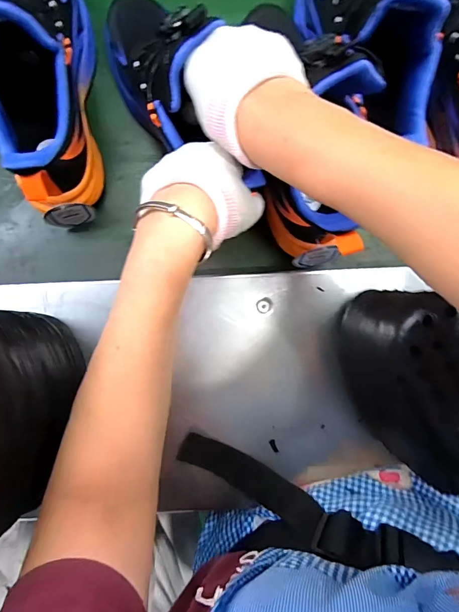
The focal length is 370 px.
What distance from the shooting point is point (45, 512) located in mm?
227

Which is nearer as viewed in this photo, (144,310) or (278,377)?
(144,310)

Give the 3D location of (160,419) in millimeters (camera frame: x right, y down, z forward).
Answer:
(-50, 82, 264)

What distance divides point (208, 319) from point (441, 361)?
20.5 cm

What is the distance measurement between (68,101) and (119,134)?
3.98 inches

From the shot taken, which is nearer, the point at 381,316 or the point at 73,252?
the point at 381,316

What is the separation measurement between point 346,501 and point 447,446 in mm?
93

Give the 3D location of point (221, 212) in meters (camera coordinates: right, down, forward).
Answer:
(-0.006, -0.064, 0.256)

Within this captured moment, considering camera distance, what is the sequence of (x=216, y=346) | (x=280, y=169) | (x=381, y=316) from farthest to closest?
(x=216, y=346)
(x=381, y=316)
(x=280, y=169)

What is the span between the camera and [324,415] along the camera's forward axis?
1.228ft

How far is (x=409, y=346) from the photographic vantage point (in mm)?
263

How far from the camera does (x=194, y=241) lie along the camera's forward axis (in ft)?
0.798

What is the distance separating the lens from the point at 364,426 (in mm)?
372

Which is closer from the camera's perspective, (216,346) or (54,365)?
(54,365)

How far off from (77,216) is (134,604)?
323 mm

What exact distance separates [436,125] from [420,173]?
23.6 cm

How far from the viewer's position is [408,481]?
1.107 feet

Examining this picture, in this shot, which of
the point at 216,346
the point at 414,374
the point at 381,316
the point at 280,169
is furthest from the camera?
the point at 216,346

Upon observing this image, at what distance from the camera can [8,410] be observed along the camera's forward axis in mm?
237

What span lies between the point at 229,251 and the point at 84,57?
0.238 m

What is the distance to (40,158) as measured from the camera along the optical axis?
285 millimetres

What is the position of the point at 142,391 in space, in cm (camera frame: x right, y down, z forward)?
(-5.7, 5.7, 24.0)

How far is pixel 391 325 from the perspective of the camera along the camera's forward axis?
28.0cm
